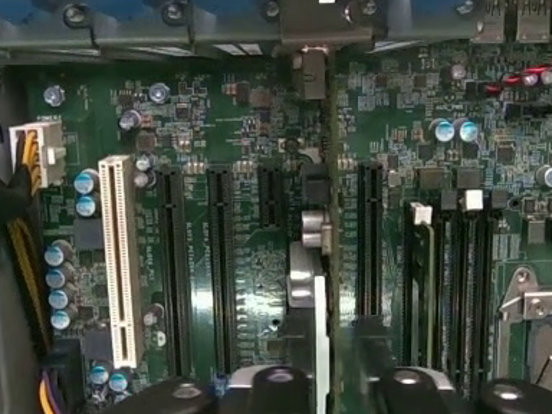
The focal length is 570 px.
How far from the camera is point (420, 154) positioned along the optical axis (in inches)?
9.11

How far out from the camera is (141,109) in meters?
0.23

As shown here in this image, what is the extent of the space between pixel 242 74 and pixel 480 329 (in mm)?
150

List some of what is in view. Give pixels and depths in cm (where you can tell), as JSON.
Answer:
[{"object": "gpu", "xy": [325, 285]}, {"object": "green motherboard", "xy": [259, 117], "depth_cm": 22.8}, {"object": "white connector", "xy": [117, 262], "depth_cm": 23.0}]

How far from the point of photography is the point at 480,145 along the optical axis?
231mm

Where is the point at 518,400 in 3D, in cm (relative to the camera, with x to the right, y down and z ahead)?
(4.3, 3.4, 10.1)

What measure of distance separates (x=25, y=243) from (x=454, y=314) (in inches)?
7.04

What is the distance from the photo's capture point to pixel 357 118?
0.23 m

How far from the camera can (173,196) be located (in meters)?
0.23

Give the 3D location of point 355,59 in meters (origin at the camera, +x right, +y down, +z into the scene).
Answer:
(0.032, -0.060, 0.224)

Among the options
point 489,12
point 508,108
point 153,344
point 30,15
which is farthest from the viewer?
point 153,344

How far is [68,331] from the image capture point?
9.72 inches

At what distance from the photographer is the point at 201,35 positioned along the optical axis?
11.9 centimetres

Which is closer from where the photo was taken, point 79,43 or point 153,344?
point 79,43

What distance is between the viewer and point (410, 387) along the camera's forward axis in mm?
110

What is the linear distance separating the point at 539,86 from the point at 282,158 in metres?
0.11

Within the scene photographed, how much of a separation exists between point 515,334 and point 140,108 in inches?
7.39

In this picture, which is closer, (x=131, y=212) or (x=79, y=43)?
(x=79, y=43)
